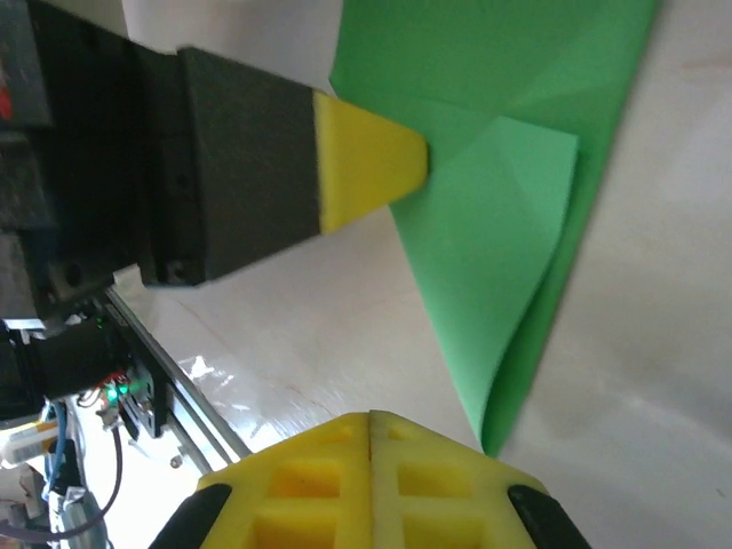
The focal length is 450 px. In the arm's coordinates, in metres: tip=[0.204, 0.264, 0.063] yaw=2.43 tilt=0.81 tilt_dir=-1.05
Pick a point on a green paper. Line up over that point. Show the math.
Green paper: at (550, 65)
Where the gripper would land: (497, 362)
Gap right in the picture ≈ 0.009 m
Gap up in the picture ≈ 0.079 m
Picture right, in the arm's axes = (cos(yaw), sin(yaw)) = (cos(2.43), sin(2.43)) = (-0.757, 0.653)
Picture up, in the arm's axes = (-sin(yaw), cos(yaw)) = (-0.653, -0.757)
Move = gap right × picture right + gap up × picture up = 0.009 × (-0.757, 0.653) + 0.079 × (-0.653, -0.757) = (-0.058, -0.054) m
Target = tip + move = (0.204, 0.264) + (-0.058, -0.054) = (0.146, 0.210) m
Length of the move = √((-0.058)² + (-0.054)²) = 0.079 m
Lined up before the move (within 0.02 m)? 0.079 ≥ 0.02, so no
